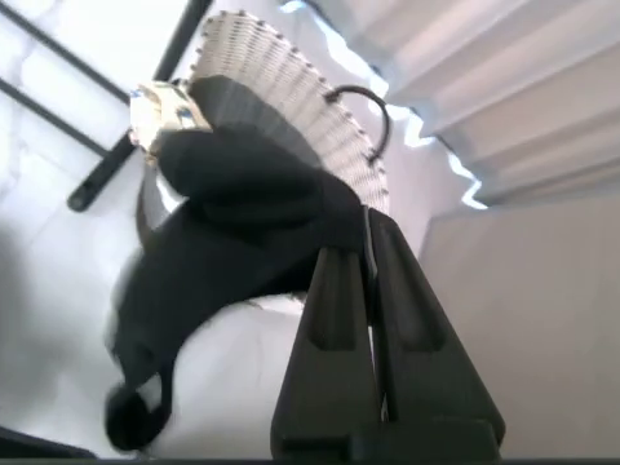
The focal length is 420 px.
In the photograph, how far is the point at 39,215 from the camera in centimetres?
86.2

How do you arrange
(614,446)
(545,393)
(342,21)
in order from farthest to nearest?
(342,21)
(545,393)
(614,446)

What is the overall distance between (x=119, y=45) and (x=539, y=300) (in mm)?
1212

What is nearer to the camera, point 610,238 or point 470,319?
point 610,238

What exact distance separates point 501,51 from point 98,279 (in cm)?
121.0

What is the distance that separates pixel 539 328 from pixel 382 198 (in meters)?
0.575

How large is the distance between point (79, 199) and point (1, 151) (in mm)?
166

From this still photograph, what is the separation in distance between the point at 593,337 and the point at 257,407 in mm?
789

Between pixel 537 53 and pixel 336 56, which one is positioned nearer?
pixel 537 53

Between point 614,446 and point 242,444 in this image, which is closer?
point 614,446

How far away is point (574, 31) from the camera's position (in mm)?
1039

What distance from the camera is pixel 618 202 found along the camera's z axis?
1.027 meters

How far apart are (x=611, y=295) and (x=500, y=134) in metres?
0.689

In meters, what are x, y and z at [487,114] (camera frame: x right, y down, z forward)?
(0.589, -0.391, 1.362)

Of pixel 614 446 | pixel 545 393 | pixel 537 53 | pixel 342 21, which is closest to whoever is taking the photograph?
pixel 614 446

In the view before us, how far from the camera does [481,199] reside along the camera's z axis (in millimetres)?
1617

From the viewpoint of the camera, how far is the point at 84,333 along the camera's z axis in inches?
34.24

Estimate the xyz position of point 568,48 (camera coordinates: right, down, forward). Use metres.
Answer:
(0.682, -0.485, 1.067)

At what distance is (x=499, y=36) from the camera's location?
3.706 feet

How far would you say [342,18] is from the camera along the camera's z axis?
1340 mm

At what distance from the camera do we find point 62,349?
33.26 inches

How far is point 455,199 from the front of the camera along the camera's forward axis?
1597 mm

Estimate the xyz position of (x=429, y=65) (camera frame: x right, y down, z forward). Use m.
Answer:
(0.372, -0.519, 1.284)
